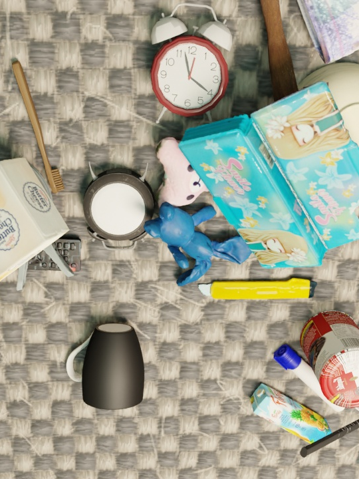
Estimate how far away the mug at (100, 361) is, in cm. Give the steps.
Edge pixels: (107, 323), (107, 410)
Physical size ≈ 12.0 cm
Size in the image = 410 - 323 = 87 px
Focal length ≈ 610 px
Depth = focal length * physical size / size in the image = 610 * 12.0 / 87 = 84.1 cm
